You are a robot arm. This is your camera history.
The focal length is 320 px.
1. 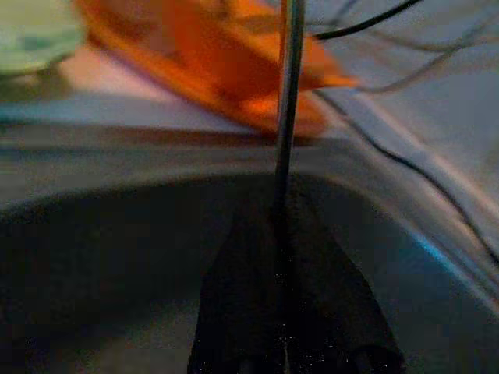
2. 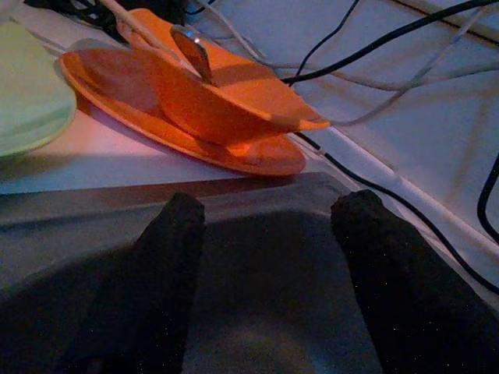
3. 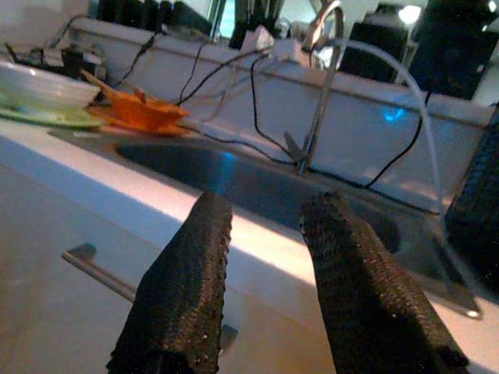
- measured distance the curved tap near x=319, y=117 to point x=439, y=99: 24 cm.
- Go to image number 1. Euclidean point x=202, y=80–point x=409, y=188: 24 cm.
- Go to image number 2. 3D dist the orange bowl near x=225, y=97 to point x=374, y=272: 16 cm.
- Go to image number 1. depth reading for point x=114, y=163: 15 cm.
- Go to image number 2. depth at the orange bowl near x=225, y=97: 21 cm.
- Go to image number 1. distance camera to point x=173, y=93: 22 cm.
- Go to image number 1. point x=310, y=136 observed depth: 31 cm.
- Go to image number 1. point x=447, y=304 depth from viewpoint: 26 cm.
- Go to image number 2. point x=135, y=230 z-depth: 16 cm.
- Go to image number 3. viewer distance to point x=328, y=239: 8 cm.
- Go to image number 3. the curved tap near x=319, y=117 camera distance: 71 cm.
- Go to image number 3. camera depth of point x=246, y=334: 27 cm.
